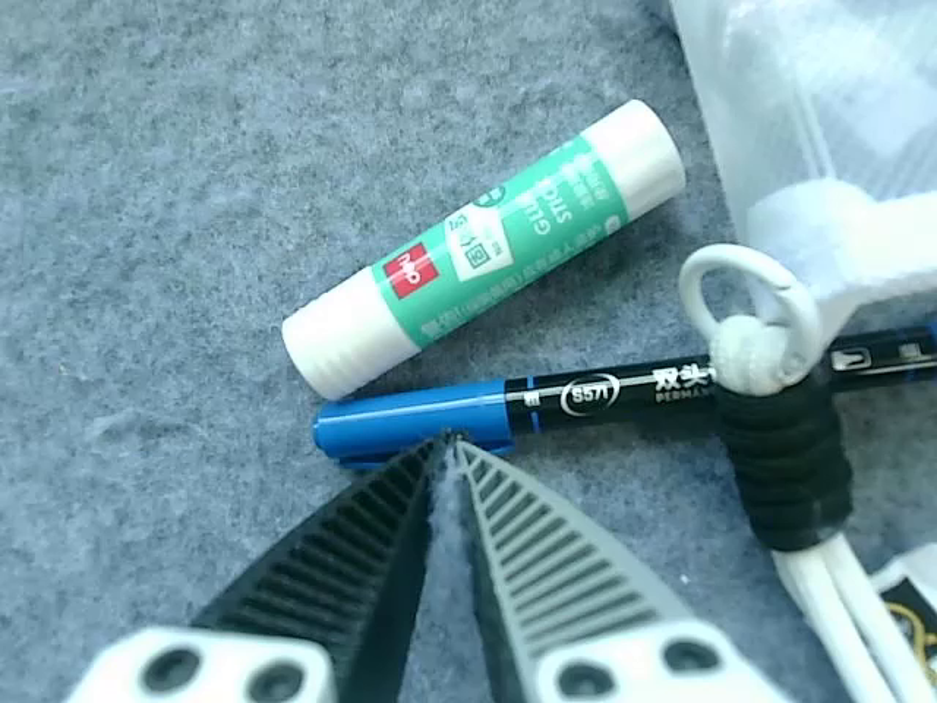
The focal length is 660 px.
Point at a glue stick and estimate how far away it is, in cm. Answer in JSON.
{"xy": [620, 169], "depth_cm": 11.9}
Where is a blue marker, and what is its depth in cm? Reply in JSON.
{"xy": [359, 432], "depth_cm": 13.3}
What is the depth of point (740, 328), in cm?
10.5
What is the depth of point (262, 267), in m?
0.151
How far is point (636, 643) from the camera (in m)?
0.076
